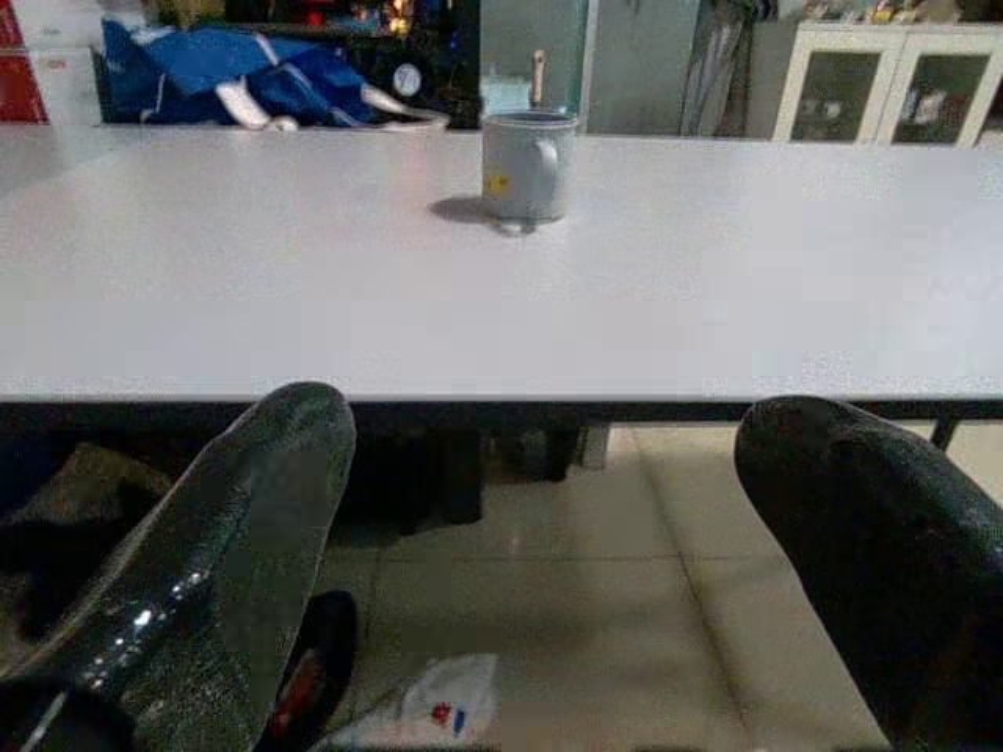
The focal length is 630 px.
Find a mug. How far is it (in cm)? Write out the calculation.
Location: (527, 144)
Endpoints: (483, 166), (571, 166)
Size in the image = 571 - 483 = 88 px
Physical size ~ 7.2 cm
Distance = focal length * physical size / size in the image = 630 * 7.2 / 88 = 51.5 cm
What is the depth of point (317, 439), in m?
0.085
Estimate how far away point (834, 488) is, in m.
0.079
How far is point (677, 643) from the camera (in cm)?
99.5
